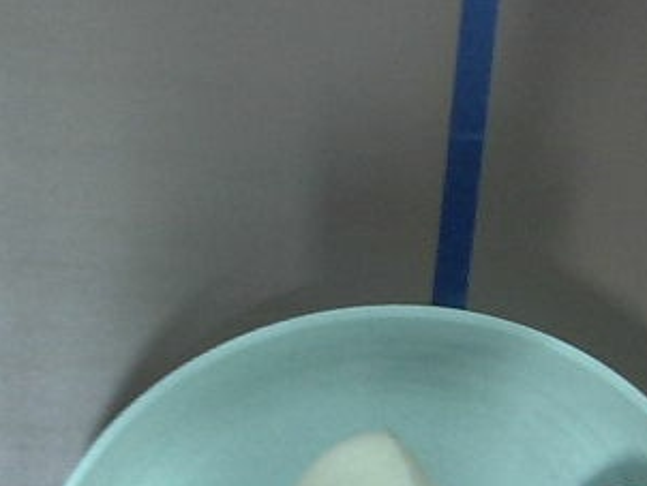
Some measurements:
Let me know the depth of the spot at pixel (x=337, y=225).
27.2 cm.

Judging from the image, how far is the spot at pixel (x=337, y=225) from the spot at pixel (x=219, y=268)?
3.5 cm.

What depth would a depth sensor at the camera report for the spot at pixel (x=219, y=268)?
27.3 cm.

Between the spot at pixel (x=28, y=317) and the spot at pixel (x=58, y=264), what's the distance?
1.8 cm.

distance camera the spot at pixel (x=215, y=240)
27.2 cm.

What distance separates the spot at pixel (x=215, y=429) from the camera?
27.5 cm.

How far off is the spot at pixel (x=215, y=240) from the spot at pixel (x=354, y=380)?
5.5 cm.

